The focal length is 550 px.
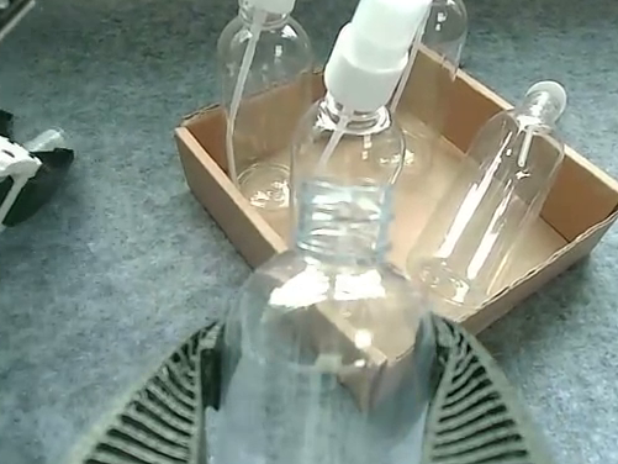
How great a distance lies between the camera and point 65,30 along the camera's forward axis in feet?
1.279

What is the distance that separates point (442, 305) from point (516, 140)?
3.26 inches

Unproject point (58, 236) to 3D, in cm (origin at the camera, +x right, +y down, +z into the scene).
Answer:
(-12.1, 0.2, 27.5)

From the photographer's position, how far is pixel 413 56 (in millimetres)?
260

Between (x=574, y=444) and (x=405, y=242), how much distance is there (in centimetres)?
11.4

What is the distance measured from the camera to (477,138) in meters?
0.268

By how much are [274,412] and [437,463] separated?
1.38 inches

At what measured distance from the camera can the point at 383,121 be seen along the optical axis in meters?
0.185

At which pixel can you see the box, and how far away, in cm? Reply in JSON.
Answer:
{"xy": [226, 206], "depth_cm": 25.2}

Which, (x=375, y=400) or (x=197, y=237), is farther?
(x=197, y=237)

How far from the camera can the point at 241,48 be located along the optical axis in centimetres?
22.5

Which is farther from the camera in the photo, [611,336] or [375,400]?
[611,336]

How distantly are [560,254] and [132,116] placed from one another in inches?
9.78

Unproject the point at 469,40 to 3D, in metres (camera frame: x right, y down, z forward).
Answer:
(0.119, -0.142, 0.408)

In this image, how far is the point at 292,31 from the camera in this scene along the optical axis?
8.83 inches

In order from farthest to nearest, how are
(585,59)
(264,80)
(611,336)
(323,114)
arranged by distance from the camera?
1. (585,59)
2. (611,336)
3. (264,80)
4. (323,114)

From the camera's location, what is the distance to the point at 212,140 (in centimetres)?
28.3

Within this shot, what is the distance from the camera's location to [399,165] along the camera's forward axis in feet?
0.676

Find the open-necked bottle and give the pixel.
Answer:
(333, 299)
